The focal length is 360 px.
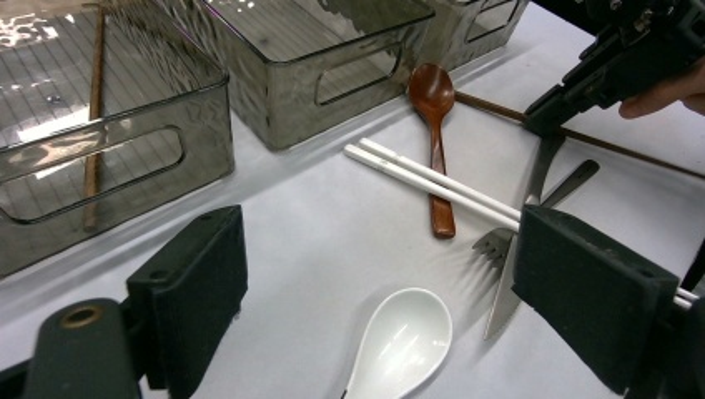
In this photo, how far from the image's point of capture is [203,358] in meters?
0.07

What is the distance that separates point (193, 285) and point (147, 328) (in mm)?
10

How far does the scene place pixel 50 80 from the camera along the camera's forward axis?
0.27 m

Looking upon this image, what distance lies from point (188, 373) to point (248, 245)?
15.7 cm

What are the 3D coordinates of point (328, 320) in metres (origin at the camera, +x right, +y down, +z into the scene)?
(-0.013, 0.068, 0.204)

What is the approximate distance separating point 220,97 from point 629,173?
1.151 ft

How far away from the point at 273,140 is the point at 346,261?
10.3cm

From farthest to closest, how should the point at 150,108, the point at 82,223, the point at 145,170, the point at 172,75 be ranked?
1. the point at 172,75
2. the point at 145,170
3. the point at 82,223
4. the point at 150,108

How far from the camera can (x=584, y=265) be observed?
74 mm

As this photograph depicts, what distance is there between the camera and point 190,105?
0.19 m

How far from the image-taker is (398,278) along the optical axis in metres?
0.23

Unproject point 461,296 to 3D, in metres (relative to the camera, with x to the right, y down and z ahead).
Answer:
(0.068, 0.061, 0.226)

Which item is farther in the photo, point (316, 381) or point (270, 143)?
point (270, 143)

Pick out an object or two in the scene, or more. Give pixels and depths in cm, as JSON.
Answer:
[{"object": "white spoon", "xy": [403, 341], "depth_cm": 19.3}]

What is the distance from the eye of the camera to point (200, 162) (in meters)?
0.22

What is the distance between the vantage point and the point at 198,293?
72 millimetres

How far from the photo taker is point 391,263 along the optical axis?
23.1cm

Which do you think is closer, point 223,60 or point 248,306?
point 248,306
